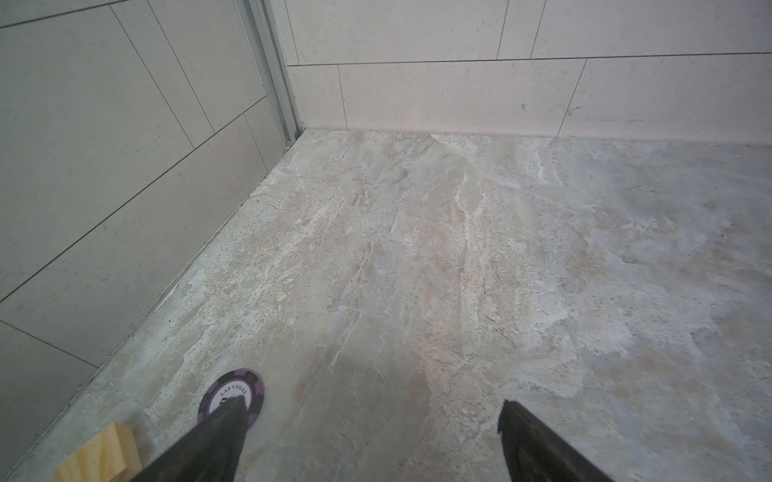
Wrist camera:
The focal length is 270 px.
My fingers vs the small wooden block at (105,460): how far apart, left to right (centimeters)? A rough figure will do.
15 cm to the left, roughly.
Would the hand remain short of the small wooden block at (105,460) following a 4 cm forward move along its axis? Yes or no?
no
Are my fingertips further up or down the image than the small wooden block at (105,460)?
The fingertips are further up in the image.
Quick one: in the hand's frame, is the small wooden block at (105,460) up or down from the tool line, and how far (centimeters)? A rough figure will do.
It's 7 cm down in the gripper's frame.
